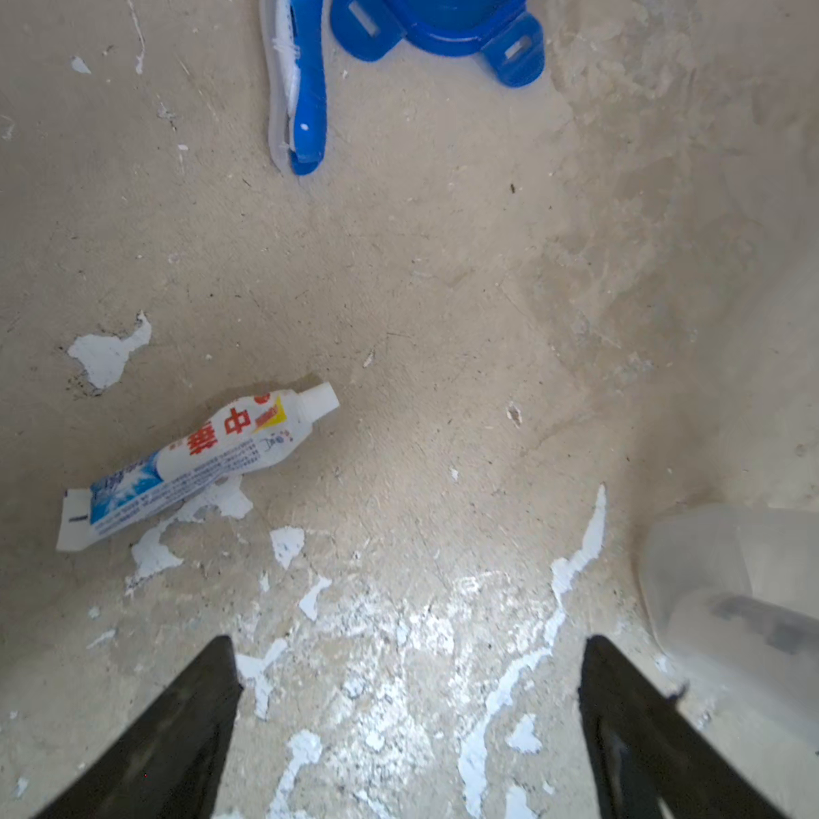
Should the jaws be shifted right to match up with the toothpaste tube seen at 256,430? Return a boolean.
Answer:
False
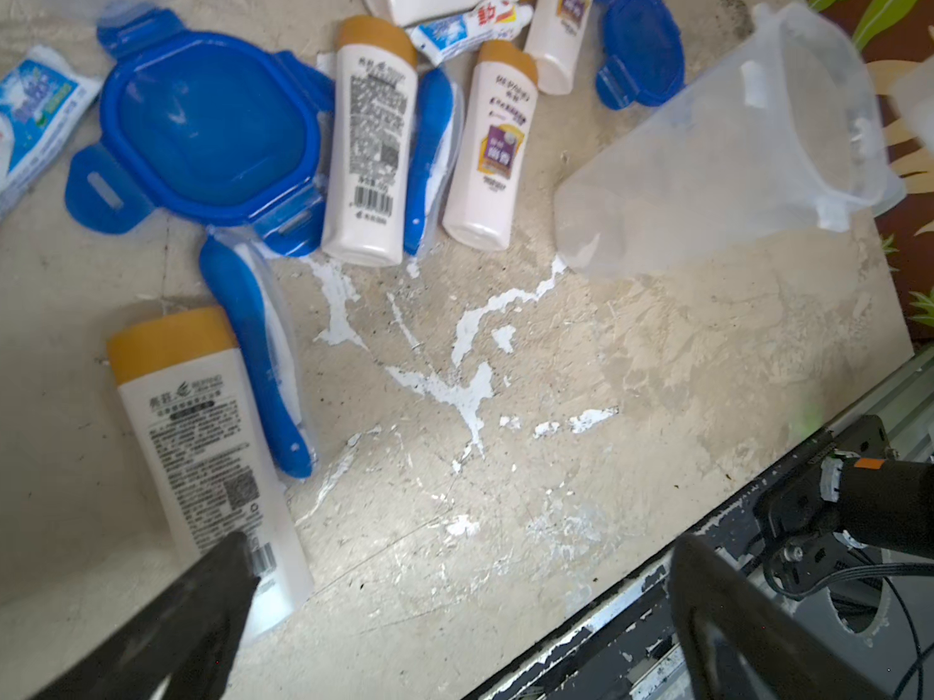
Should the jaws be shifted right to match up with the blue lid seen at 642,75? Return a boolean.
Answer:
True
